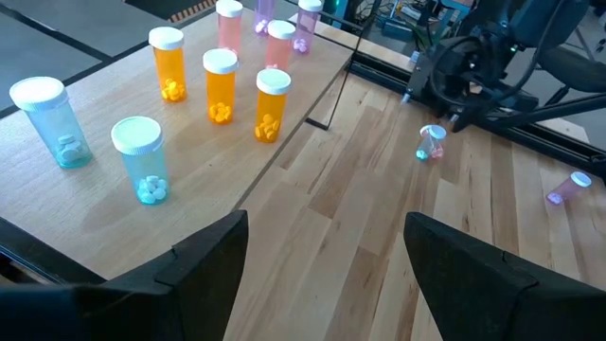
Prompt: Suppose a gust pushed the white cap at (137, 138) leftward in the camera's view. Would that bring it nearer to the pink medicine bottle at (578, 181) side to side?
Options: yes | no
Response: no

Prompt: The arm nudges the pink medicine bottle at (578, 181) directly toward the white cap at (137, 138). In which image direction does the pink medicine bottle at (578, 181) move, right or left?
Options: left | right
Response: left

